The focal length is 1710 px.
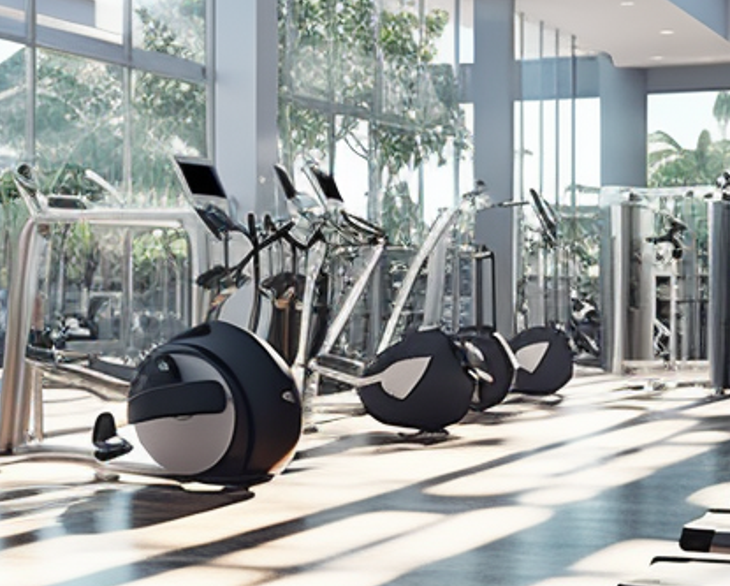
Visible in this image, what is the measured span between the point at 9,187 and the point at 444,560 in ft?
17.8

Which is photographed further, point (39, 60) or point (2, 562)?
point (39, 60)

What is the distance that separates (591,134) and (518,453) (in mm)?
11526

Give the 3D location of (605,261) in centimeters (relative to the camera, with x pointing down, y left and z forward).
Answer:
(-23, -174, 1238)

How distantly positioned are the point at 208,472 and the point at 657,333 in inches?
290

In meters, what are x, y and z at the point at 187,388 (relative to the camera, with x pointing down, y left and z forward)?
(0.34, 0.64, 6.19)

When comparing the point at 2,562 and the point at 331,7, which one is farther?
the point at 331,7

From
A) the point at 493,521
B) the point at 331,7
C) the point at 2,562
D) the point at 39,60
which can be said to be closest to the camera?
the point at 2,562

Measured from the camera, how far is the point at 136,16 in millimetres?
10982

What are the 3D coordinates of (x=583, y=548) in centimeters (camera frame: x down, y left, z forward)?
(77, -66, 513)

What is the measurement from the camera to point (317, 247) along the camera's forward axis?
1065cm

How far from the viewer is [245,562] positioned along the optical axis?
4.87 meters

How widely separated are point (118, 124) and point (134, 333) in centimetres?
130

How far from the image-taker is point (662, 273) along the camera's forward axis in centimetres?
1283

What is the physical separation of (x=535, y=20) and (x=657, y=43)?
1761 mm

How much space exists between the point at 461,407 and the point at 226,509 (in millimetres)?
2786

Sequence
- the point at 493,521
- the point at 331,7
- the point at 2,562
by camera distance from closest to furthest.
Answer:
the point at 2,562
the point at 493,521
the point at 331,7

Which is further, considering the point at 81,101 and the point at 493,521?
the point at 81,101

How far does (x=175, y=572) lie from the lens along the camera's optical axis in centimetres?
467

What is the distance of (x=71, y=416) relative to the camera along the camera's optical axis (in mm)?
9981

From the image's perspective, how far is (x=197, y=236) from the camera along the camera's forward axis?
25.9ft

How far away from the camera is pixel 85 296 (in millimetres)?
10495

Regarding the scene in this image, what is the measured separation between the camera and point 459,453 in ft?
26.2
